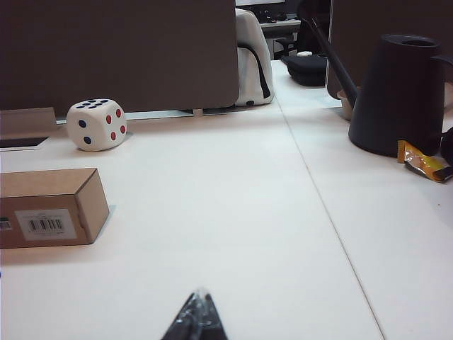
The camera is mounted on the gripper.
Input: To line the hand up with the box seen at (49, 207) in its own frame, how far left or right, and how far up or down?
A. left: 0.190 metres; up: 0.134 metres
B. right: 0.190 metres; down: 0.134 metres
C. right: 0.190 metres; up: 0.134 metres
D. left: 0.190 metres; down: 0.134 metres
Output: D
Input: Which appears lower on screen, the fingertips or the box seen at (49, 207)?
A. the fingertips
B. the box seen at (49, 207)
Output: A
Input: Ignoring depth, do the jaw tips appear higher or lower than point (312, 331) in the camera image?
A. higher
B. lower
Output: A
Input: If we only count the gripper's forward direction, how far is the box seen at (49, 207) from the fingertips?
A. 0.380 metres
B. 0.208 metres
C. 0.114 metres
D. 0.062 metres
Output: B
